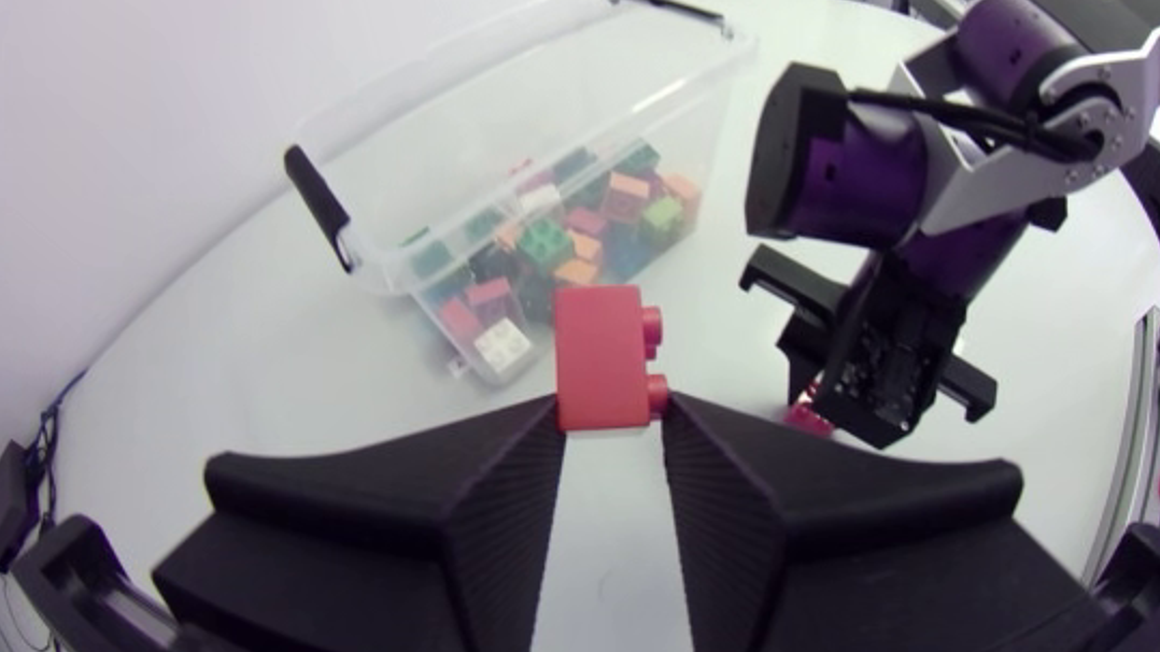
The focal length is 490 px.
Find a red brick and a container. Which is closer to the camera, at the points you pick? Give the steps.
Red brick: pixel (607, 360), depth ≈ 10.7 cm
Container: pixel (356, 136), depth ≈ 29.9 cm
Comparison: 10.7 < 29.9
Closer: red brick
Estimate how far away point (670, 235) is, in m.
0.391
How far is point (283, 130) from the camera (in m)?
0.477
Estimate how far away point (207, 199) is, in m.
0.439
